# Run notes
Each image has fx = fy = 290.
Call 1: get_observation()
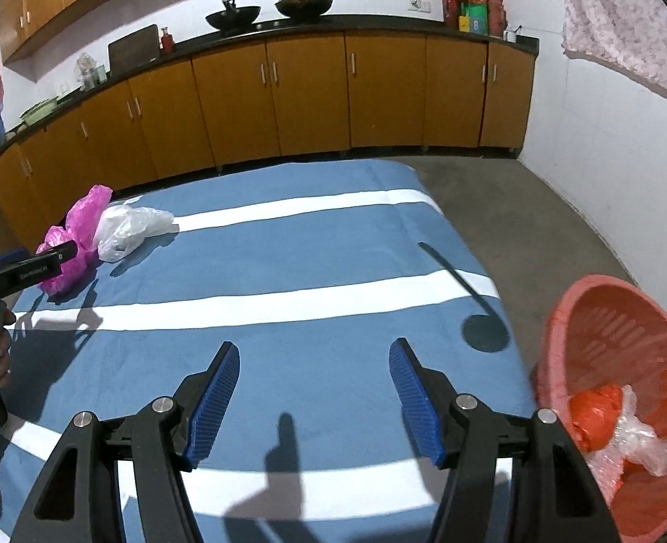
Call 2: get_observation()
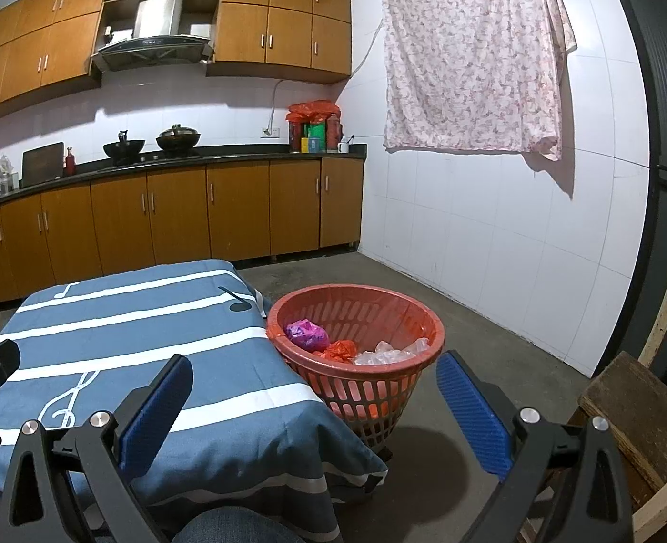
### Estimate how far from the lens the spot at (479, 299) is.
1.473 meters

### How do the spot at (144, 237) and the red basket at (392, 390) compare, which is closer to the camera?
The red basket at (392, 390)

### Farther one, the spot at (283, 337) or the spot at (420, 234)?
The spot at (420, 234)

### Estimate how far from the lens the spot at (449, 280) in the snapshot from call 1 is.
0.214 meters

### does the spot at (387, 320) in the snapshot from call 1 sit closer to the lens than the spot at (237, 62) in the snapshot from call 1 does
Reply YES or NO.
YES

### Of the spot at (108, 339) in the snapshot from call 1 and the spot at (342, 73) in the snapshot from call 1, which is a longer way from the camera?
The spot at (342, 73) in the snapshot from call 1

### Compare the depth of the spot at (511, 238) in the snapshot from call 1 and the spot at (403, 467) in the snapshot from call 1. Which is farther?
The spot at (511, 238) in the snapshot from call 1

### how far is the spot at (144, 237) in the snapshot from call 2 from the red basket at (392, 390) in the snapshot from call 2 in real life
1.709 meters

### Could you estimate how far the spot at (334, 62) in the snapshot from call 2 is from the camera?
1.919 meters

